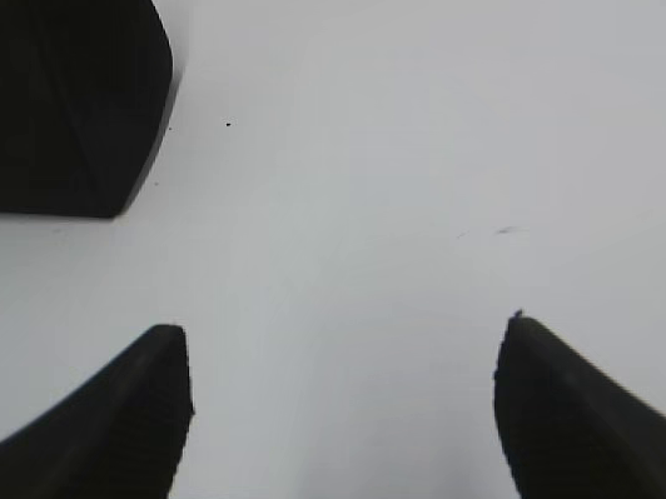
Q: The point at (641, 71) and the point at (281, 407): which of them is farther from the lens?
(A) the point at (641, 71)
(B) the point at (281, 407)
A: (A)
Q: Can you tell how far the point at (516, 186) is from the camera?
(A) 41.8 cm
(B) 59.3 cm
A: (A)
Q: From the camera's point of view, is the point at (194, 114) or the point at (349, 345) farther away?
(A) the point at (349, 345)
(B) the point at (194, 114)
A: (B)
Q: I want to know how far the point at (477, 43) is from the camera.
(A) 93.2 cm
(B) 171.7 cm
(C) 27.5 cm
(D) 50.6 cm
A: (D)
